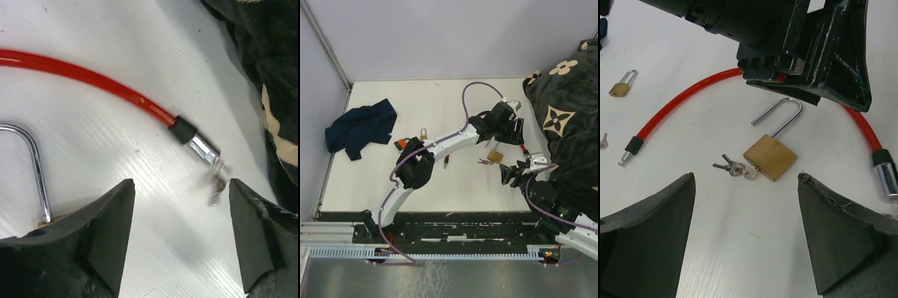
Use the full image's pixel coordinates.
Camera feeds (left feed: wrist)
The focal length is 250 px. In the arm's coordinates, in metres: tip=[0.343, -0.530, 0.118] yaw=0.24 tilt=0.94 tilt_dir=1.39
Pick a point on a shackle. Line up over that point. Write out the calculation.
Shackle: pixel (33, 157)
Where the gripper would land: (130, 166)
Gap right in the picture ≈ -0.080 m
Gap up in the picture ≈ 0.011 m
Picture right, in the arm's axes = (cos(yaw), sin(yaw)) = (cos(0.24), sin(0.24)) = (0.971, 0.238)
Picture up, in the arm's axes = (-sin(yaw), cos(yaw)) = (-0.238, 0.971)
Move = gap right · picture right + gap up · picture up = -0.080 · (0.971, 0.238) + 0.011 · (-0.238, 0.971) = (-0.080, -0.008) m
Goal = tip + move = (0.343, -0.530) + (-0.080, -0.008) = (0.263, -0.538) m
Distance to move = √((-0.080)² + (-0.008)²) = 0.080 m
Lined up before the move (within 0.02 m)? 0.080 ≥ 0.02, so no
